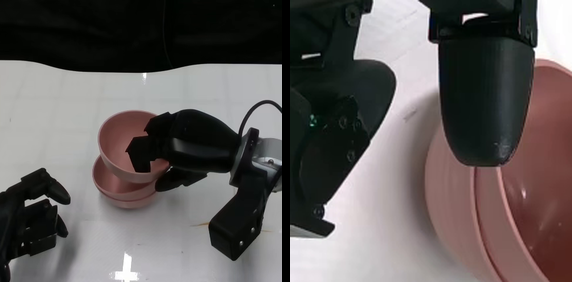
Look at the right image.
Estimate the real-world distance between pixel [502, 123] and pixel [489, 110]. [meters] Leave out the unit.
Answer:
0.005
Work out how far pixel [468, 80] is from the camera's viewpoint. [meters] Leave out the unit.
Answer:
0.131
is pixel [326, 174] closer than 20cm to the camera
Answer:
yes
